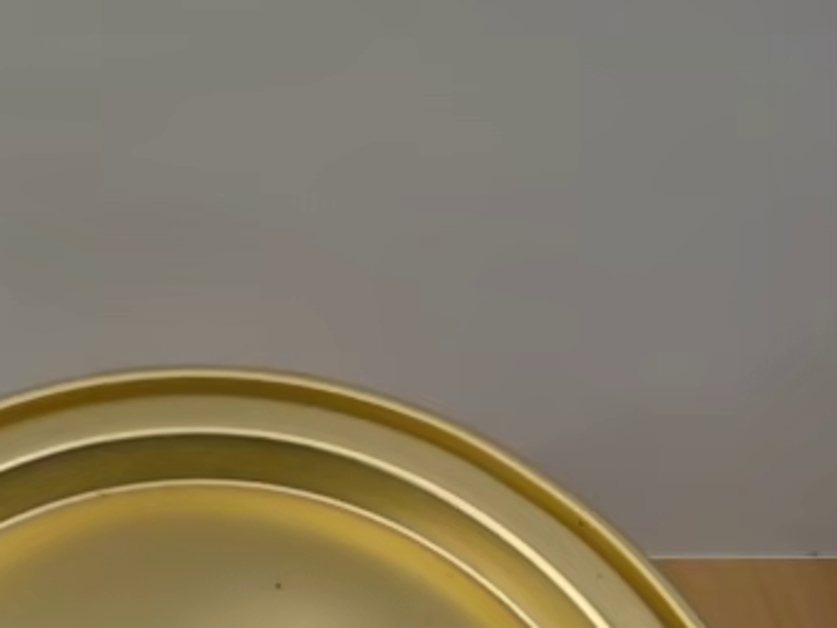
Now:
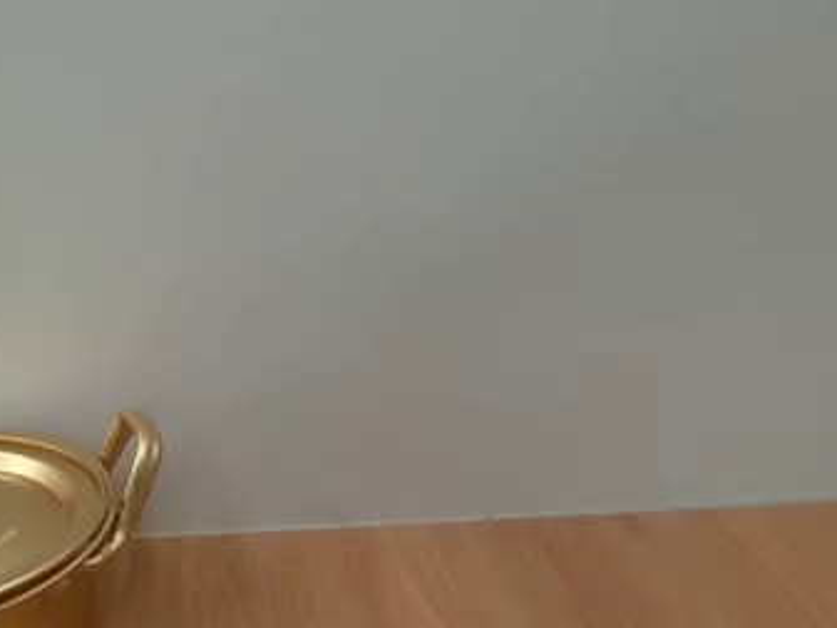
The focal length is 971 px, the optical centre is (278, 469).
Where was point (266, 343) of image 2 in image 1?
[646, 394]
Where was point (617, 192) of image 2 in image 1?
out of view
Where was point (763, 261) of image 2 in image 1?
out of view
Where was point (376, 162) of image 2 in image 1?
out of view
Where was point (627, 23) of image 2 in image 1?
out of view
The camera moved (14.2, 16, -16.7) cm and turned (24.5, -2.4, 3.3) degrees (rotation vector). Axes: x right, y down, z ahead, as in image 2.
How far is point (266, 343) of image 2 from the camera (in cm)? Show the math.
Same point in image 1: (646, 394)
Lens distortion: small
With the camera's turn undone = (646, 394) rotated by (-24.5, 2.4, -3.3) degrees = (724, 801)
Parallax in x = 724 - 266 = 458 px
Pixels from centre = 724 - 278 = 446 px
Depth = (focal length * move right - pixels from centre * move ahead) / parallax = (971 * 14.2 - 446 * (-16.7)) / 458 = (13788.2 - (-7448.2)) / 458 = 21236.4 / 458 = 46.4 cm
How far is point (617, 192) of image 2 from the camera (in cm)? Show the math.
Same point in image 1: out of view, so can't triangulate
Estimated depth ≈ 43.2 cm
